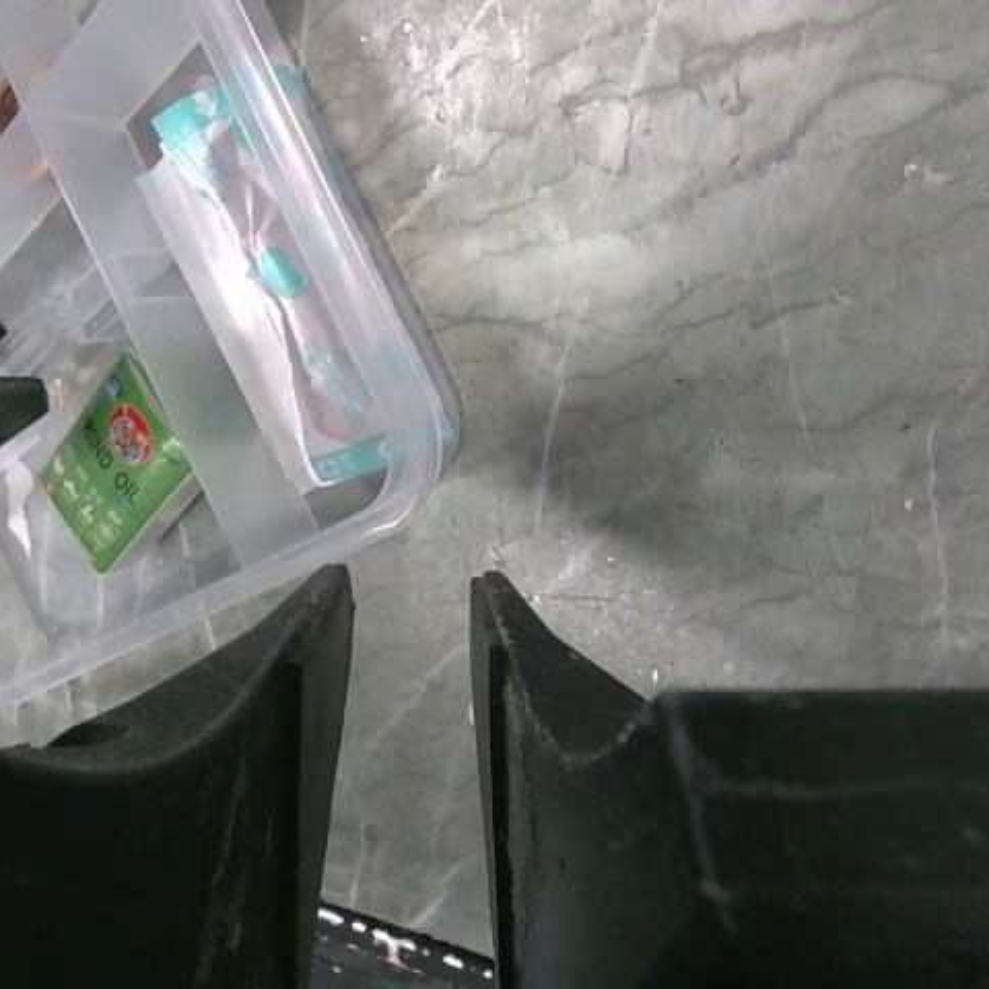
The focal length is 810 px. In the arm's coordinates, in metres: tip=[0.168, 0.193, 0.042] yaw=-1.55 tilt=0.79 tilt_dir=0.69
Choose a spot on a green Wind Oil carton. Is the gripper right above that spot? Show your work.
Green Wind Oil carton: at (118, 479)
Where the gripper would land: (508, 530)
Offset right in the picture ≈ -0.099 m
Offset up in the picture ≈ 0.002 m
Picture right, in the arm's axes = (cos(yaw), sin(yaw)) = (cos(-1.55), sin(-1.55)) = (0.021, -1.000)
Picture up, in the arm's axes = (-sin(yaw), cos(yaw)) = (1.000, 0.021)
Move = offset right · picture right + offset up · picture up = -0.099 · (0.021, -1.000) + 0.002 · (1.000, 0.021) = (0.000, 0.099) m
Goal = tip + move = (0.168, 0.193) + (0.000, 0.099) = (0.168, 0.292) m
Length of the move = √(0.000² + 0.099²) = 0.099 m
Lined up (within 0.02 m)? 0.099 ≥ 0.02, so no
